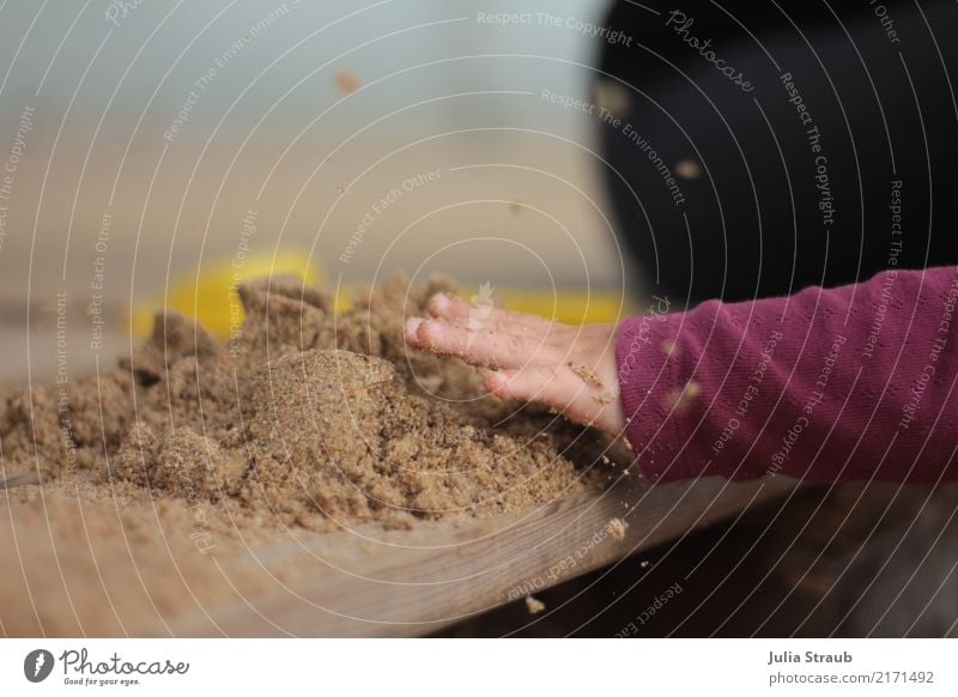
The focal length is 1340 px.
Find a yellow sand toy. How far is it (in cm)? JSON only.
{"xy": [226, 302], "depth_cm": 70.8}
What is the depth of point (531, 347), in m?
0.686
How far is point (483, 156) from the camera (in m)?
0.731
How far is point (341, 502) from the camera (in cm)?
62.4
